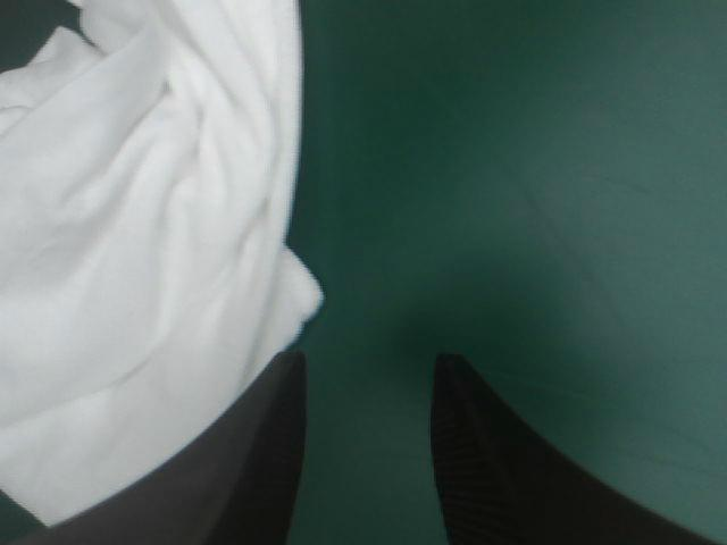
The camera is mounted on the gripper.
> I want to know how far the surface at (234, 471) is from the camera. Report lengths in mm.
75
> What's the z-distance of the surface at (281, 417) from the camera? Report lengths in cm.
9.4
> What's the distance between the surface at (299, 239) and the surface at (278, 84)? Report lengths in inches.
2.1
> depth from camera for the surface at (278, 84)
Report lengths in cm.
18.4
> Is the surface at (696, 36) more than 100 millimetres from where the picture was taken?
Yep.
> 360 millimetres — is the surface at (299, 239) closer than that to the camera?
Yep.
